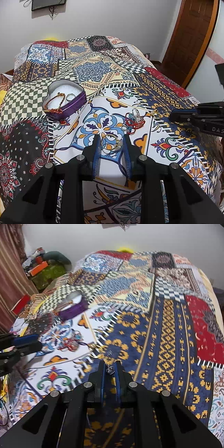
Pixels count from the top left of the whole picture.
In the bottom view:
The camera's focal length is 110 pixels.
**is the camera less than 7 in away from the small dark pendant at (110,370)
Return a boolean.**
true

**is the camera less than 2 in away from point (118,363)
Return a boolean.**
false

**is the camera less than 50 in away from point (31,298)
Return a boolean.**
true

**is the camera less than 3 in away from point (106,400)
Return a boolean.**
false

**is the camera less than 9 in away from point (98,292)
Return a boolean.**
false

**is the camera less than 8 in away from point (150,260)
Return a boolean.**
false

